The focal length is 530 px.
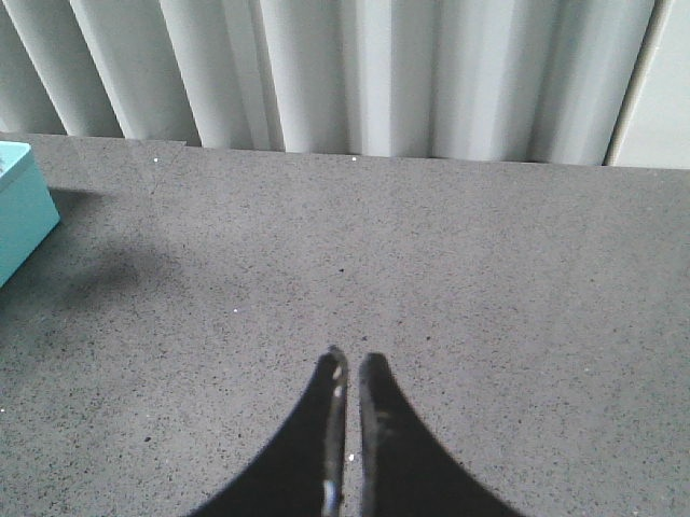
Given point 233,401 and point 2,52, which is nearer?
point 233,401

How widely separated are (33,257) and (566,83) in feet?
2.10

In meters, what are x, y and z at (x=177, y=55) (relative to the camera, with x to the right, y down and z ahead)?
(-0.213, -0.238, 0.659)

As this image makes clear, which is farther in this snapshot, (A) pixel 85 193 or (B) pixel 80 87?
(B) pixel 80 87

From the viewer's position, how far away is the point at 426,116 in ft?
2.22

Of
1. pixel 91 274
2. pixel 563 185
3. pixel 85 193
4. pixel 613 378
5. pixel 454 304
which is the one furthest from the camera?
pixel 85 193

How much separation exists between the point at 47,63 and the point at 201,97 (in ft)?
0.71

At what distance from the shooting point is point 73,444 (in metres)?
0.44

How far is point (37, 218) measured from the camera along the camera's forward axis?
59.5 cm

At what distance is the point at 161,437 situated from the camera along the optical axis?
43.8cm

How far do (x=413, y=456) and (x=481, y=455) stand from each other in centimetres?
37.2

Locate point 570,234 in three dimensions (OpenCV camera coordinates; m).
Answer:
(0.238, -0.014, 0.570)

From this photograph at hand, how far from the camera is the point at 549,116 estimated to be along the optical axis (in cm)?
65.4

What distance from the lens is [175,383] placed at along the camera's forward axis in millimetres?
473

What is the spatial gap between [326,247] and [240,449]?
0.768 feet

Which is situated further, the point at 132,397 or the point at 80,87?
the point at 80,87

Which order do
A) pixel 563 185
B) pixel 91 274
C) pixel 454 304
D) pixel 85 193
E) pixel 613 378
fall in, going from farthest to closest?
1. pixel 85 193
2. pixel 563 185
3. pixel 91 274
4. pixel 454 304
5. pixel 613 378

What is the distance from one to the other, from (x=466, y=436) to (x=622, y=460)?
0.12 m

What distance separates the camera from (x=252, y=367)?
1.574 ft

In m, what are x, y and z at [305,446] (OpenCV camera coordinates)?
(-0.006, 0.029, 0.077)

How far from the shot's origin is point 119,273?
1.894ft

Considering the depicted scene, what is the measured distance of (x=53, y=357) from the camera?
0.50m

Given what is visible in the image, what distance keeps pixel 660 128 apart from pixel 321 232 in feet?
1.31
